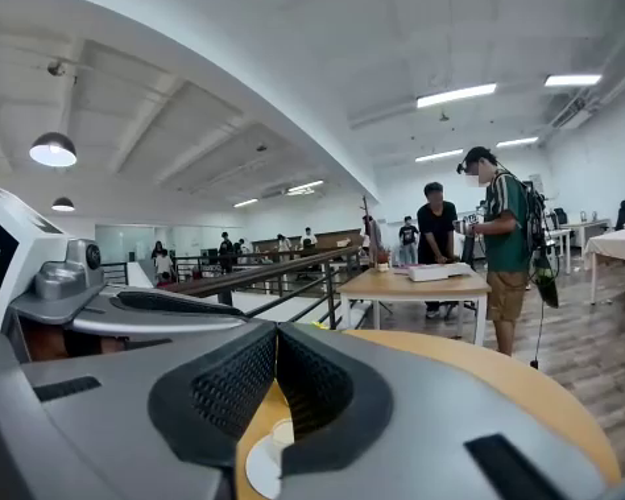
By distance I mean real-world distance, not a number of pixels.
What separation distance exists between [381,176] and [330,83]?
12.953 ft

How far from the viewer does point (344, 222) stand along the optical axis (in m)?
6.222

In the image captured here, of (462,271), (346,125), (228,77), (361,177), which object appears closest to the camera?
(228,77)

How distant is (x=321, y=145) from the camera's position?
6.554 feet

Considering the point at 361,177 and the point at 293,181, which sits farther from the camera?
the point at 293,181

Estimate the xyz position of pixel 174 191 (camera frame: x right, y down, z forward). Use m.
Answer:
(-4.596, -1.901, 5.552)

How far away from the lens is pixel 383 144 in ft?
15.423

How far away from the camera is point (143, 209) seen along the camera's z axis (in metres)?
4.819

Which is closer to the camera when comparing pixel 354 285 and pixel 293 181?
pixel 354 285

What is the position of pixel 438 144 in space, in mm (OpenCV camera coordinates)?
(3569, -2790, 4728)

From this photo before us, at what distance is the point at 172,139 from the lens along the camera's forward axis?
3292mm

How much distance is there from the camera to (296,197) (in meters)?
6.306

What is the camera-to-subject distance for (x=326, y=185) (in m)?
6.318

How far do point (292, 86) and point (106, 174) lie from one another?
244.62 inches

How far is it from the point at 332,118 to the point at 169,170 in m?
4.851

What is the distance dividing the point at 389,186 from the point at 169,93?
6058mm

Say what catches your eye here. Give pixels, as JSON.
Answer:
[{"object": "small white cup", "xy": [280, 432]}, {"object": "white dish", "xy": [261, 470]}]

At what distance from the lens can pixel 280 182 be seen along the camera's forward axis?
19.828 ft
